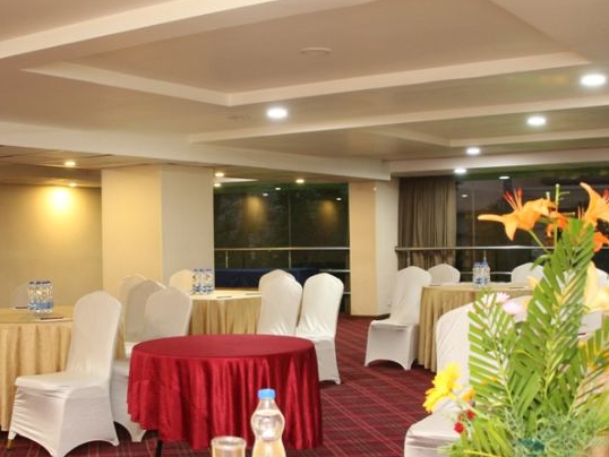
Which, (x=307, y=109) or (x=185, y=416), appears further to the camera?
(x=307, y=109)

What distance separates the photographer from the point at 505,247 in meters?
14.1

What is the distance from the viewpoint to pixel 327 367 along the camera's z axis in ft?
26.0

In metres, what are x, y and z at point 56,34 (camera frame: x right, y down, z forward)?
(-1.45, -1.13, 4.98)

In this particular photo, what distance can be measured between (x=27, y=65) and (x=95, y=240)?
9.98 m

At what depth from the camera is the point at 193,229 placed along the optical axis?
11148mm

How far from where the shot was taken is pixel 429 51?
19.9ft

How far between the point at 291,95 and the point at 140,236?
4248 millimetres

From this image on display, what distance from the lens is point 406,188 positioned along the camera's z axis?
14.9 m

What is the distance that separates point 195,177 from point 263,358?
22.5 ft

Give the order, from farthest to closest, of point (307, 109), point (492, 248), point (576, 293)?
point (492, 248)
point (307, 109)
point (576, 293)

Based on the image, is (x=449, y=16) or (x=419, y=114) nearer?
(x=449, y=16)

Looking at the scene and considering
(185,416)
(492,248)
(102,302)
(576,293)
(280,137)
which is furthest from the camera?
(492,248)

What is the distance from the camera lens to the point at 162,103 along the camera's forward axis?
24.6ft

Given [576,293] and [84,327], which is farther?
[84,327]

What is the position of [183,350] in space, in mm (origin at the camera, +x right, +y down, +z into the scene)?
(-673, 679, 4831)

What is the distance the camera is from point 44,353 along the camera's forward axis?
6.07 meters

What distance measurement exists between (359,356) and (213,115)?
3355 millimetres

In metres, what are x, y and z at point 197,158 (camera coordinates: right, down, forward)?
(-1.29, -0.84, 10.40)

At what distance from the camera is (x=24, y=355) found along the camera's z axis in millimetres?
6062

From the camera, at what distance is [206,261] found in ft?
37.2

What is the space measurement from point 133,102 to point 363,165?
6.57m

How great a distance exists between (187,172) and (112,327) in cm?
564
